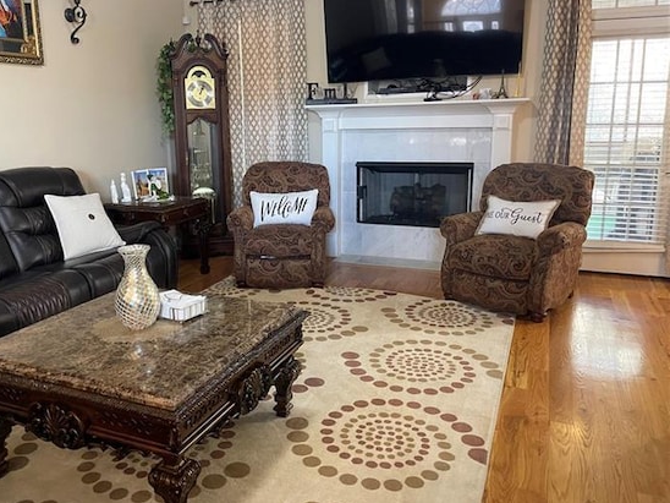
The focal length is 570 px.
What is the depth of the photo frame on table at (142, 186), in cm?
471.9
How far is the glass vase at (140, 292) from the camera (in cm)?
218.0
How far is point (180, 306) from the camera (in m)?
2.311
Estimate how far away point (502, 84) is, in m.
4.596
